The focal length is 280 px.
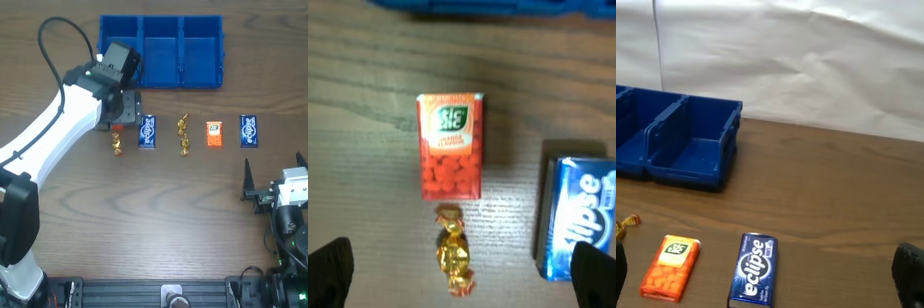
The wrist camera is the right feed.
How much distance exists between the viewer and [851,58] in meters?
0.54

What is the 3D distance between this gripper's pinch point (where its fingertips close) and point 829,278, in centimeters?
22.3

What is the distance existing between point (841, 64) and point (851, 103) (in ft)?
0.28

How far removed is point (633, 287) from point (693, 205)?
0.413 ft

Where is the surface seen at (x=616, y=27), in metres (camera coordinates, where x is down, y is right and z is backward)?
(-0.254, -0.309, -0.554)

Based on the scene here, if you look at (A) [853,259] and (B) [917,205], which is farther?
(B) [917,205]

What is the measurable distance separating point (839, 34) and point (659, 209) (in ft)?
1.42

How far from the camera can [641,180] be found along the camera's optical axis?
39.1cm

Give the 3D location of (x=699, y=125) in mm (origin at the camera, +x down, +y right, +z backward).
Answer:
(-51, -127, -500)

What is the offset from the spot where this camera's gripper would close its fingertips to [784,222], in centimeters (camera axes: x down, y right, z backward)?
(5.5, 2.1, -25.3)

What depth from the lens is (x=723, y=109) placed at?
48.3 cm

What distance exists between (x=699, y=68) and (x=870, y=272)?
483 mm

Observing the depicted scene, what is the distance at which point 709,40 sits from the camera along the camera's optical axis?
54.7 cm

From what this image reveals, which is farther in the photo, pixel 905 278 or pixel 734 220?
pixel 734 220

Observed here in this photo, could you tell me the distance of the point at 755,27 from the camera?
1.733 ft

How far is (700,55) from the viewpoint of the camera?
0.56 m

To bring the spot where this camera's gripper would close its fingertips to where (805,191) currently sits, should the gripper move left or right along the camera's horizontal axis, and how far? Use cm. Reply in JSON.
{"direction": "right", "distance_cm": 5.5}

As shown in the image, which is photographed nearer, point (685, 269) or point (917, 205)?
point (685, 269)

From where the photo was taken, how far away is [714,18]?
526mm

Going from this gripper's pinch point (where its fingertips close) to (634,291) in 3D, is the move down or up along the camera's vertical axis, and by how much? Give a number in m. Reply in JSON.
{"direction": "down", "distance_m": 0.094}

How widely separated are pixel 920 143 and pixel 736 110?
421 mm

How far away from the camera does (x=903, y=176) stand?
48.5 cm

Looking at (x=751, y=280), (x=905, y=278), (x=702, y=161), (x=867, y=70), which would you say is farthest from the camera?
(x=867, y=70)

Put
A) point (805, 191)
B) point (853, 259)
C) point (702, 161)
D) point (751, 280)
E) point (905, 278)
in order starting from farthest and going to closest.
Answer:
point (702, 161)
point (805, 191)
point (853, 259)
point (751, 280)
point (905, 278)

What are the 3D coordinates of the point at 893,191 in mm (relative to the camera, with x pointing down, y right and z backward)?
(58, 193, -443)

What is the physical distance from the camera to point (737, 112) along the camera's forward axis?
432mm

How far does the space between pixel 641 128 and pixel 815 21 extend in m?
0.38
